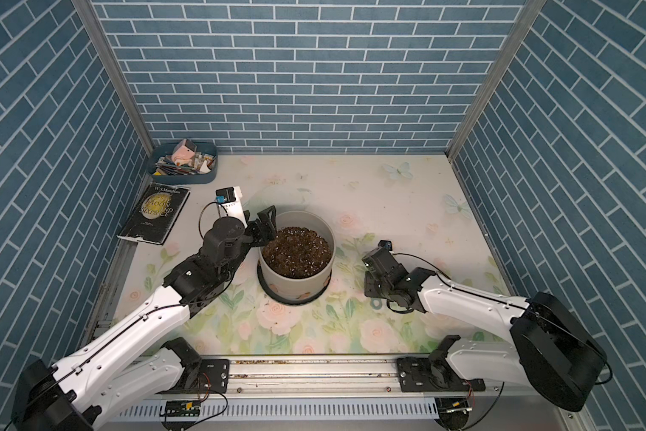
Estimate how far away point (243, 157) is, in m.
1.223
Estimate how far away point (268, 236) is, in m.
0.679
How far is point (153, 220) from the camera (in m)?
1.019
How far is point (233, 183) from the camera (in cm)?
114.1
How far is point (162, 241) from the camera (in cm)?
97.5
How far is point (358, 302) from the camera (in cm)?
87.2
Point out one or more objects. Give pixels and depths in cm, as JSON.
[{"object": "white ceramic pot with soil", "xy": [299, 265], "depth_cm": 82.7}, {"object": "teal tray with clutter", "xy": [184, 160], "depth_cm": 113.0}, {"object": "black book gold cover", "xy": [155, 212], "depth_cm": 103.5}]
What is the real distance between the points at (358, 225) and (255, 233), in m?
0.475
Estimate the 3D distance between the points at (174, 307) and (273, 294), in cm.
39.7
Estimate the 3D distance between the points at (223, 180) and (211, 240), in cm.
65.7
